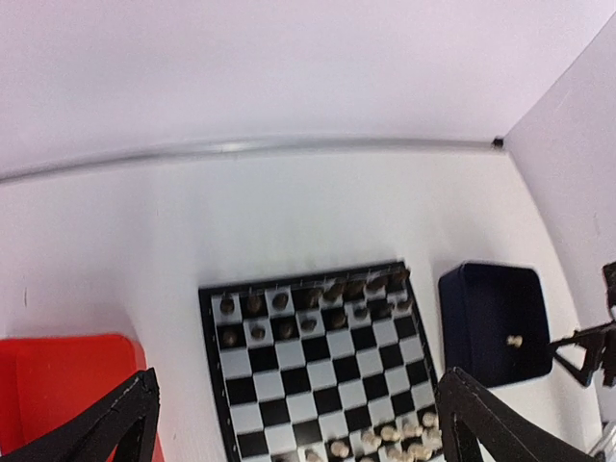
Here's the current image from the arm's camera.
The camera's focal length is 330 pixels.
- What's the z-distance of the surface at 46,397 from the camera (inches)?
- Roughly 10.7 in.
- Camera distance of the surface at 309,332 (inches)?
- Roughly 14.7 in.
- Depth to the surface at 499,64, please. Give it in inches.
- Roughly 18.2 in.
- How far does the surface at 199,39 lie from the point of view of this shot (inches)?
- Roughly 13.2 in.
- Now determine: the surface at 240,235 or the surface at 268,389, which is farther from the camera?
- The surface at 240,235.
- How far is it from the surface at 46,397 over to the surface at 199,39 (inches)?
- Roughly 18.5 in.
